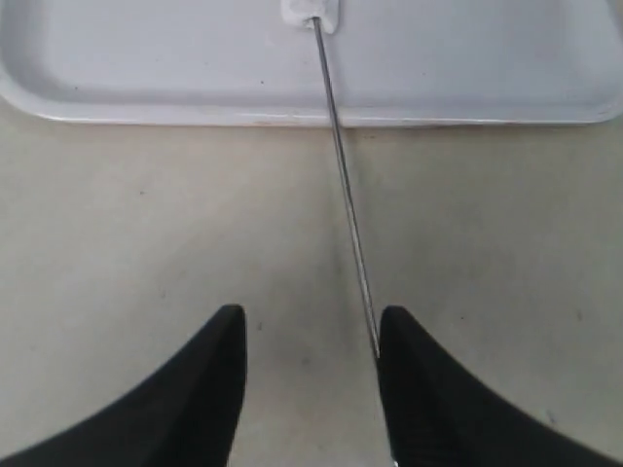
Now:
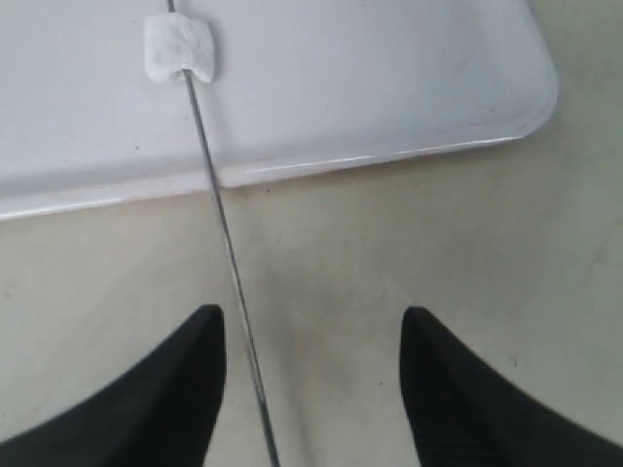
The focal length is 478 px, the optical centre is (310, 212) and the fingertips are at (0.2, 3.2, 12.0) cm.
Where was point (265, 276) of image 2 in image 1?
[367, 212]
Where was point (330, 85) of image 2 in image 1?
[433, 51]
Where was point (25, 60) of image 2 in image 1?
out of view
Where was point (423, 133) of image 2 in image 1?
[512, 107]
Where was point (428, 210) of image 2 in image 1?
[512, 176]
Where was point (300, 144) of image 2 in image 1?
[404, 99]
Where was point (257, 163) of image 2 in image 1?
[367, 110]
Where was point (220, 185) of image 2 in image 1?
[339, 123]
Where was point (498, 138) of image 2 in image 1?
[582, 120]
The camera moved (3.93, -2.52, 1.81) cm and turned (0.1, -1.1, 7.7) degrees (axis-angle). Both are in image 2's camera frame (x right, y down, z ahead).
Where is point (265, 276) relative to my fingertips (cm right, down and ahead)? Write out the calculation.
Match in image 1: (367, 212)
Lens distortion: small
Corrected for the turn = (367, 212) rotated by (-0.1, 1.1, -7.7) degrees = (376, 205)
Shift in x = 376 - 265 = 111 px
Pixels from centre = 376 - 310 = 66 px
Depth = (focal length * move right - pixels from centre * move ahead) / shift = (478 * 3.93 - 66 * 1.81) / 111 = (1878.54 - 119.46) / 111 = 1759.08 / 111 = 15.8 cm
Right of the camera = (x - centre x) * depth / focal length = (265 - 310) * 15.8 / 478 = -1.5 cm
Down from the camera = (y - centre y) * depth / focal length = (276 - 212) * 15.8 / 478 = 2.1 cm
Offset = (right, down, depth) - fingertips = (-1.5, 2.1, 15.8) - (0.2, 3.2, 12.0) = (-1.7, -1.1, 3.8) cm
Between the fingers? no
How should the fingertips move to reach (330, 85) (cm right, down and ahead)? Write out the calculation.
Match in image 1: (433, 51)
Lens distortion: small
Corrected for the turn = (433, 51) rotated by (-0.1, 1.1, -7.7) degrees = (420, 35)
Shift in x = 420 - 330 = 90 px
Pixels from centre = 420 - 310 = 110 px
Depth = (focal length * move right - pixels from centre * move ahead) / shift = (478 * 3.93 - 110 * 1.81) / 90 = (1878.54 - 199.1) / 90 = 1679.44 / 90 = 18.7 cm
Right of the camera = (x - centre x) * depth / focal length = (330 - 310) * 18.7 / 478 = 0.8 cm
Down from the camera = (y - centre y) * depth / focal length = (85 - 212) * 18.7 / 478 = -5.0 cm
Offset = (right, down, depth) - fingertips = (0.8, -5.0, 18.7) - (0.2, 3.2, 12.0) = (0.6, -8.2, 6.7) cm
Between the fingers? no
